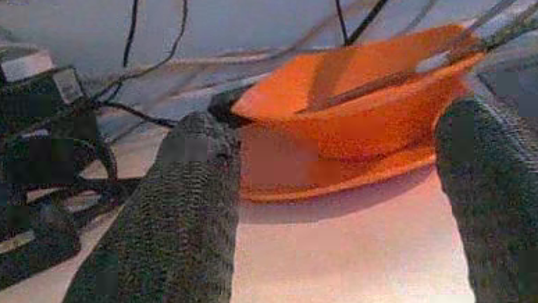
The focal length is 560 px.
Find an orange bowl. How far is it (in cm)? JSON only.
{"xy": [371, 125], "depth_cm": 35.8}
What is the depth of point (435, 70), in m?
0.387
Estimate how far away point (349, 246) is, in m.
0.301
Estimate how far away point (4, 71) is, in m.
0.551
